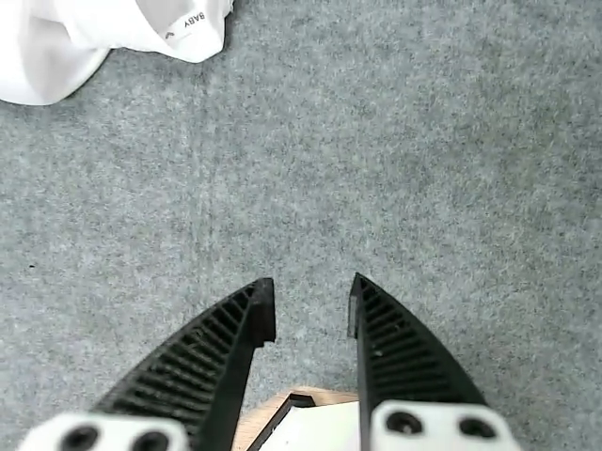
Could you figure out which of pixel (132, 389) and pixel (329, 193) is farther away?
Pixel (329, 193), it's more distant.
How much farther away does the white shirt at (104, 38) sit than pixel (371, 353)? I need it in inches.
My estimate is 5.0 in.
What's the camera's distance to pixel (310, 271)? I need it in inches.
10.1 in or so.
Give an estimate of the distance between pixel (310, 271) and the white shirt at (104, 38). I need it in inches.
It comes to 6.6 in.
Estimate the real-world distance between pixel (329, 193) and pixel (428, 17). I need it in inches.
Estimated: 4.3 in.
